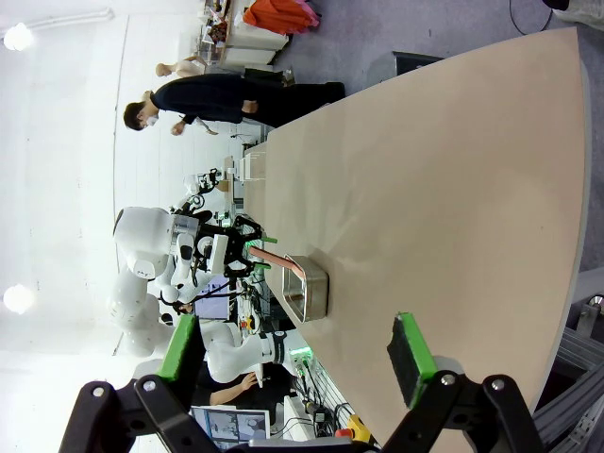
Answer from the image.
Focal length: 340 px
distance from camera to pixel [65, 362]: 4.09 meters
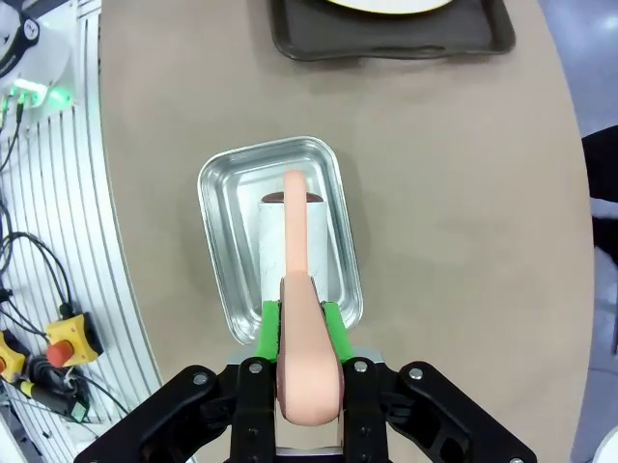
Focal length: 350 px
distance from camera to pixel [296, 244]: 0.16 meters
